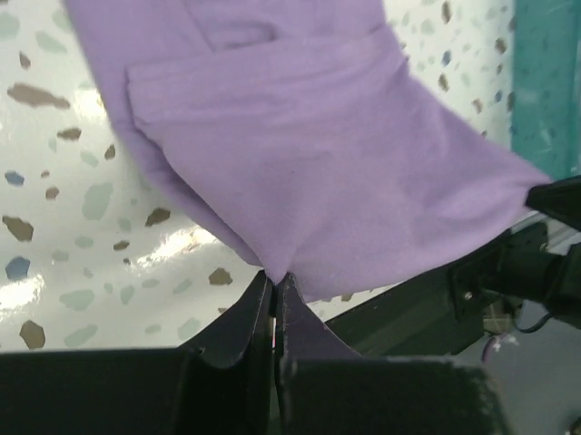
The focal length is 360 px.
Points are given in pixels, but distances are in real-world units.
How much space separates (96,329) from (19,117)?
0.15m

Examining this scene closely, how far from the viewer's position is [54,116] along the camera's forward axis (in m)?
0.22

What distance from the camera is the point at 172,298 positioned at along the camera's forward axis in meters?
0.27

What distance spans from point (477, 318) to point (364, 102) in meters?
0.32

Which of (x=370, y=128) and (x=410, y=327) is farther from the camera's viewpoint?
(x=410, y=327)

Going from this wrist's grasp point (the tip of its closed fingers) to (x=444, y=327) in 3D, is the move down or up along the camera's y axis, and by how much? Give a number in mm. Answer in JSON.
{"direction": "down", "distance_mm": 104}

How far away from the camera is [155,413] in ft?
0.10

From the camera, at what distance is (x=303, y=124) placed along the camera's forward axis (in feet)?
0.93

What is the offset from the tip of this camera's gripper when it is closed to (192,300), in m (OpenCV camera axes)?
(-0.074, 0.038, 0.128)

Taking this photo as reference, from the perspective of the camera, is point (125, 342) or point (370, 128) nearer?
point (125, 342)

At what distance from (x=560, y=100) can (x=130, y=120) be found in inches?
21.60

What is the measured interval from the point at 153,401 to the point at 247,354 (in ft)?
0.12

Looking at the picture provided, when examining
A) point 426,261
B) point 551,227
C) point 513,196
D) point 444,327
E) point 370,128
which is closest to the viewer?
point 426,261

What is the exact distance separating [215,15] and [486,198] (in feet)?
0.76

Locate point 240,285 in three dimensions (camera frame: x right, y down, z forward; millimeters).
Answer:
(-47, 54, 294)

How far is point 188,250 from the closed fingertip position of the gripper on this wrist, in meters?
0.14

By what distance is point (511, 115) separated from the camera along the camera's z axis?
441 millimetres

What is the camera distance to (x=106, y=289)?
0.809ft

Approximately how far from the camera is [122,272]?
25.0 cm

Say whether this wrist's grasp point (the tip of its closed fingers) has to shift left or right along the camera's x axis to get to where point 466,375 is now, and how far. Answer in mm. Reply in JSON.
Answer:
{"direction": "right", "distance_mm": 24}

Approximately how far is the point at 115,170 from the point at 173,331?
127 mm

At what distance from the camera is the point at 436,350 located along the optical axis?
0.42 m

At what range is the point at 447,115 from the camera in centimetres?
30.6

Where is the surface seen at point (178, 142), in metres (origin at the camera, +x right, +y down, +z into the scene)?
(-0.080, -0.053, 0.239)

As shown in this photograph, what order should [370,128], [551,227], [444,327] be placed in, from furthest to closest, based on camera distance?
[551,227] > [444,327] > [370,128]

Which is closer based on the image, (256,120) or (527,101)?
(256,120)

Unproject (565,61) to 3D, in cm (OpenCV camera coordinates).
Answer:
(36.8, -21.8, 47.9)
